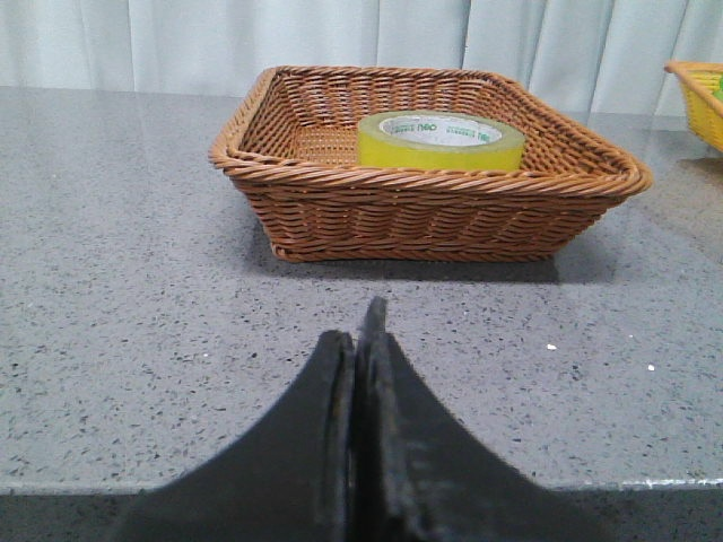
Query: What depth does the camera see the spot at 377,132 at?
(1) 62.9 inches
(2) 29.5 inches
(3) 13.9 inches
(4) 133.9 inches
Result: 3
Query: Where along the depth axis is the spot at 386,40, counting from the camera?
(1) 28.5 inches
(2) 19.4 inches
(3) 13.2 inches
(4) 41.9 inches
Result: 1
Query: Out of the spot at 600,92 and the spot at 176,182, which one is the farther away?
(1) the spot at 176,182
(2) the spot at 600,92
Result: 2
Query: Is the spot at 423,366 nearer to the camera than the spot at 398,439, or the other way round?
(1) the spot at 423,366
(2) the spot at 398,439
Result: 2
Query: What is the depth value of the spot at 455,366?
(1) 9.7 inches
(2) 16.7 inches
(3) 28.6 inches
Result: 1
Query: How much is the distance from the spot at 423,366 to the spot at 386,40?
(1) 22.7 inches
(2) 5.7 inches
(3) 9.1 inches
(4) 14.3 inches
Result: 1
